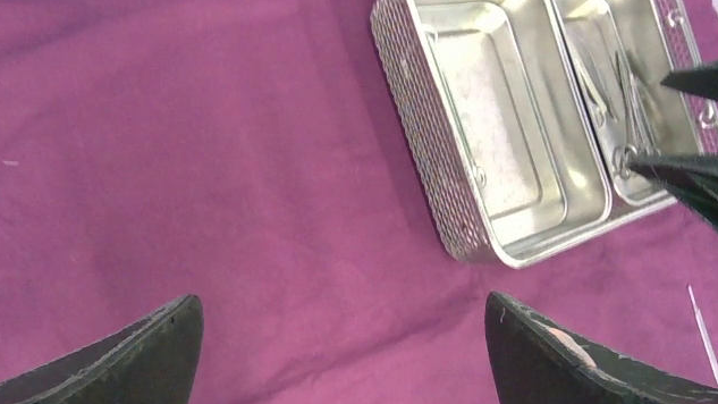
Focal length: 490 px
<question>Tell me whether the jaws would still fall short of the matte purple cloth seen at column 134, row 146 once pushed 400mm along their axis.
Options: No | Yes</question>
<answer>No</answer>
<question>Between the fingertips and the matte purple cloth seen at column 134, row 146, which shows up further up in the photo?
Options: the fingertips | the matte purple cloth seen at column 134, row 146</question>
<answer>the matte purple cloth seen at column 134, row 146</answer>
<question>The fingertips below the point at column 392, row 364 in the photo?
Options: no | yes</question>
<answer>no</answer>
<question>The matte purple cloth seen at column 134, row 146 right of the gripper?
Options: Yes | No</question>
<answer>No</answer>
